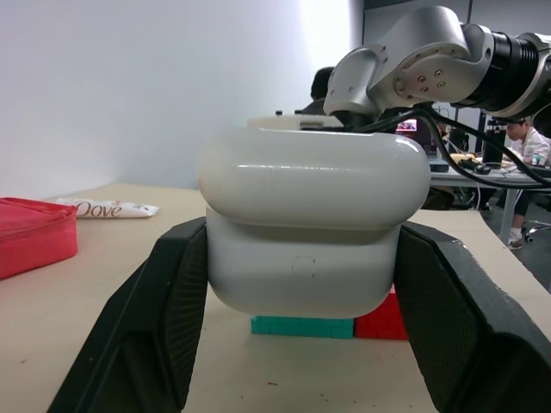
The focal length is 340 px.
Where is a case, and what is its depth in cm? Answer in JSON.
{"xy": [310, 224], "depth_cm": 7.8}
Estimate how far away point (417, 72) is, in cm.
25.3
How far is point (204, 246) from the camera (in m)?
0.087
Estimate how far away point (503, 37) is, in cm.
25.9
